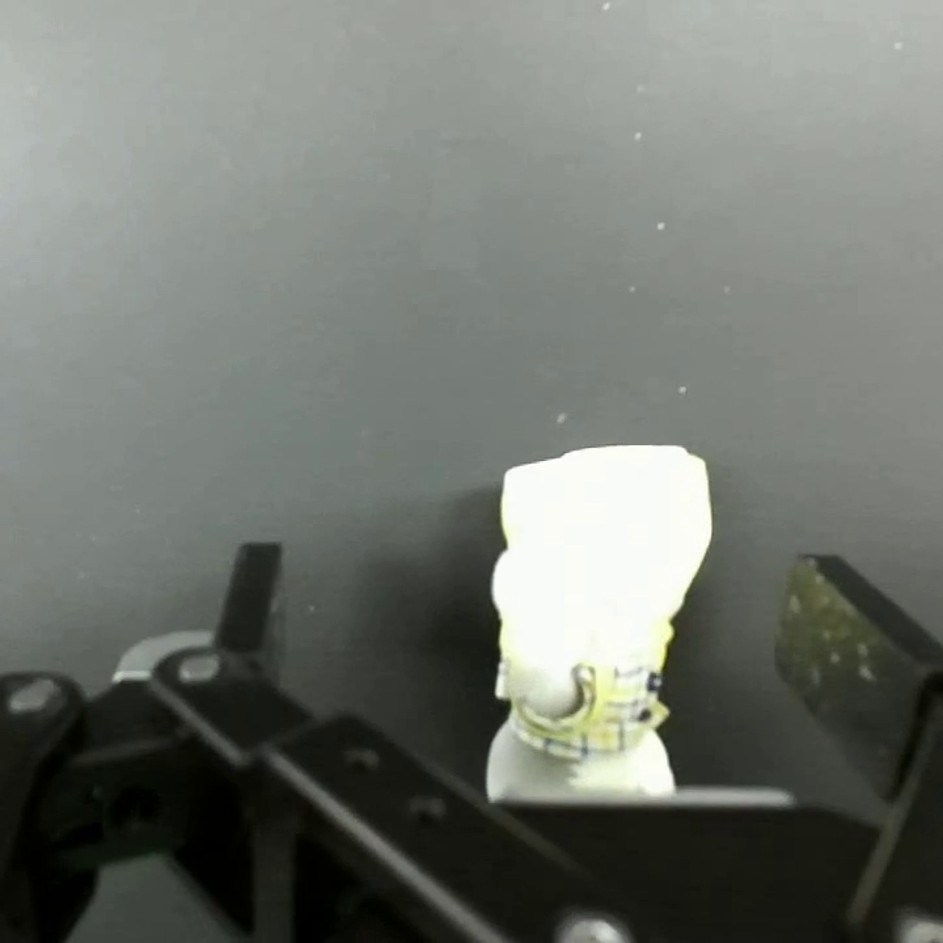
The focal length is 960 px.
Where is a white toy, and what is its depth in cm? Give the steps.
Location: (604, 565)
Edges: (494, 602), (672, 623)
Apparent size = sqrt((672 - 494)^2 + (623 - 602)^2) = 179 px
True size ≈ 3.3 cm
Distance from the camera = focal length * true size / apparent size = 960 * 3.3 / 179 = 17.7 cm
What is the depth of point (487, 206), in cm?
18.7
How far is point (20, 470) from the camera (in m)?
0.195
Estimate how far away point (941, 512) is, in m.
0.193
